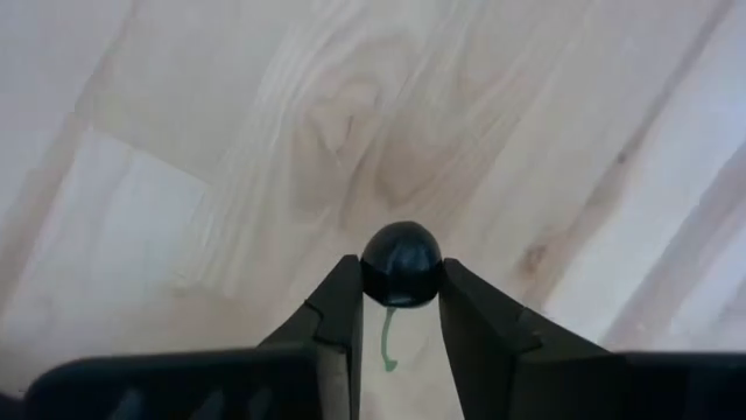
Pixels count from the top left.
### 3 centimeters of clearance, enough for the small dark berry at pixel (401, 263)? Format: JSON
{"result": true}

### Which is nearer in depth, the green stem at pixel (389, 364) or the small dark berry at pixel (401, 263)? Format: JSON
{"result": "small dark berry"}

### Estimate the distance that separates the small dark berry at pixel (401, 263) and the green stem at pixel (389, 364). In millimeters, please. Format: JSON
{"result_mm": 91}

